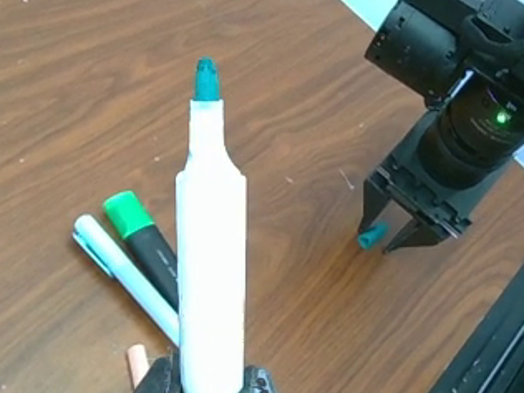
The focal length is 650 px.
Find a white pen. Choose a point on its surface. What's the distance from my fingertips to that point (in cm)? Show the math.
Where the fingertips would meet: pixel (213, 377), depth ≈ 14.8 cm
White pen: pixel (211, 186), depth ≈ 10.8 cm
Ahead = object depth - fingertip depth = 10.8 - 14.8 = -4.0 cm
Right of the fingertips ≈ 0.2 cm
Down from the fingertips ≈ -3.8 cm
Straight-line distance = √(ahead² + right² + down²) = √((-4.0)² + 0.2² + (-3.8)²) = 5.5 cm
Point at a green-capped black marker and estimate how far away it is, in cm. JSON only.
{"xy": [151, 252], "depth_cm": 45.8}
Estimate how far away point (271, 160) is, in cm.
57.5
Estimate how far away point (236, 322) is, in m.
0.120
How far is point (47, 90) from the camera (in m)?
0.520
